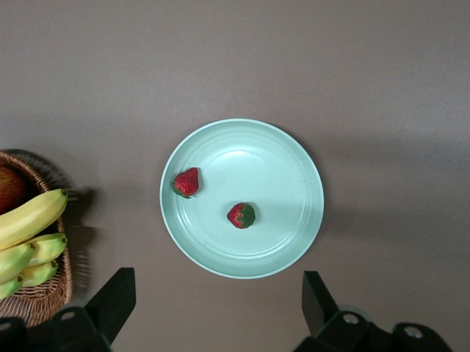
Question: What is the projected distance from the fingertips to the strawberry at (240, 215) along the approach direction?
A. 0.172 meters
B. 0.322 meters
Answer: A

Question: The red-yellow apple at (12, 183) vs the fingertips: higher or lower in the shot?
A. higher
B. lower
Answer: A

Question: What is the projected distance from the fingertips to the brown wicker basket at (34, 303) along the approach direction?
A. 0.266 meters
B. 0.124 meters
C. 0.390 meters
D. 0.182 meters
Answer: A

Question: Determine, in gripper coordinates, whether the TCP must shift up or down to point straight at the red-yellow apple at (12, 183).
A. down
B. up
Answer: B

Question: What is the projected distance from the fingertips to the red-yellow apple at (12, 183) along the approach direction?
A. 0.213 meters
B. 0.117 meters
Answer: A

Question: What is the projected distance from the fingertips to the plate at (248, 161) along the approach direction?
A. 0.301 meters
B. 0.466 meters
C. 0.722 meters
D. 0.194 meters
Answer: D

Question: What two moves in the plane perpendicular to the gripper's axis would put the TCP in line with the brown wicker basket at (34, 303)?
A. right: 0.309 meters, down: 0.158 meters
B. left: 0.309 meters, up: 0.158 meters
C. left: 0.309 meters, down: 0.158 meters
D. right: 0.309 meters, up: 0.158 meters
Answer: C

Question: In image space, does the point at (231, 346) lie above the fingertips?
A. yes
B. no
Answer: B

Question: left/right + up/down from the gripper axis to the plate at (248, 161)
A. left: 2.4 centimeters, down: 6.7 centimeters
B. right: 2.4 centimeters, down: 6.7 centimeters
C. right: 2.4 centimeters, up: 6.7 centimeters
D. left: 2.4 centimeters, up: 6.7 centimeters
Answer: C

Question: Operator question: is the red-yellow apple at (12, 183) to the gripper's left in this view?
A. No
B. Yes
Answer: B

